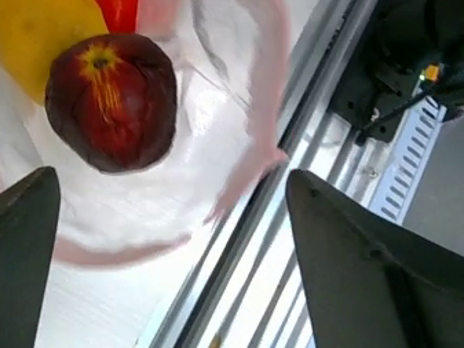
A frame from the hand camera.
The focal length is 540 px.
breadth of the apple at (113, 101):
6.3 cm.
distance from camera to the apple at (113, 101):
24.3 cm.
